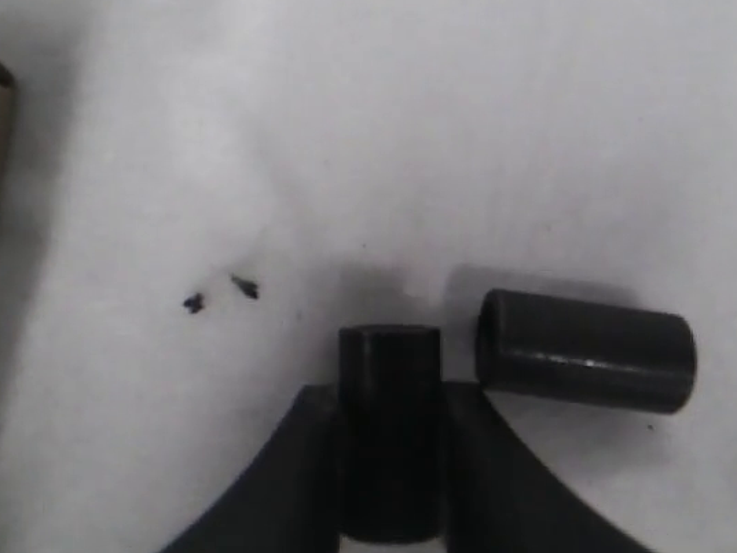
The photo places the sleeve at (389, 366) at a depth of 0.108m.
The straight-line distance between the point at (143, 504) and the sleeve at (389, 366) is 0.051m.
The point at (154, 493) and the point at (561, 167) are 0.095m apart.
